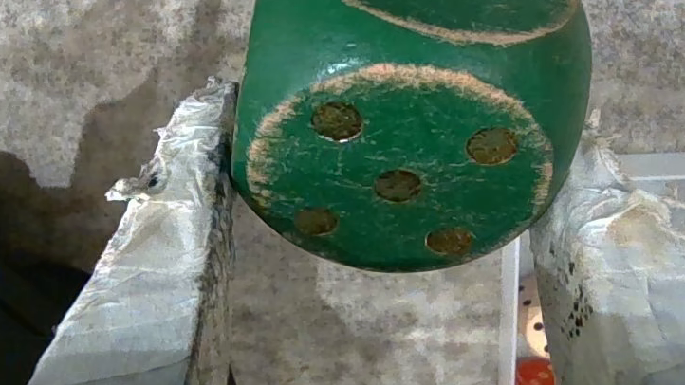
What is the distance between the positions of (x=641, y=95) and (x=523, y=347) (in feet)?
0.76

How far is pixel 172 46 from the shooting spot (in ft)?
1.52

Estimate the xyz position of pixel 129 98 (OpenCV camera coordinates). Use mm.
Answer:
(-169, -74, 478)

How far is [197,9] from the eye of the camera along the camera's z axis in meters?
0.45

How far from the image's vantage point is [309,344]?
0.55 metres

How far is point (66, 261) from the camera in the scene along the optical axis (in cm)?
52.8

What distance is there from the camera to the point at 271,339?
0.55m

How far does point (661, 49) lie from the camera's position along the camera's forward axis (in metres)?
0.46

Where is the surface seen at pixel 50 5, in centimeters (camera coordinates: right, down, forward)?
(-22.4, -14.3, 45.3)

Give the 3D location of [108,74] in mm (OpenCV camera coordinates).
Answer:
(-184, -92, 471)

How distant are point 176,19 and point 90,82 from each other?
0.288ft

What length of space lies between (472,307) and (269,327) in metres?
0.17

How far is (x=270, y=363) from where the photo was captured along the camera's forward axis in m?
0.56

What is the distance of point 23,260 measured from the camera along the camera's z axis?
529 mm

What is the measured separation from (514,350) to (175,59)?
349 millimetres

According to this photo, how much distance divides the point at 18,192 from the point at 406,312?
13.51 inches

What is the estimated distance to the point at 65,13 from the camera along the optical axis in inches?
17.94

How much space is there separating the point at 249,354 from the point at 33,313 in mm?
245
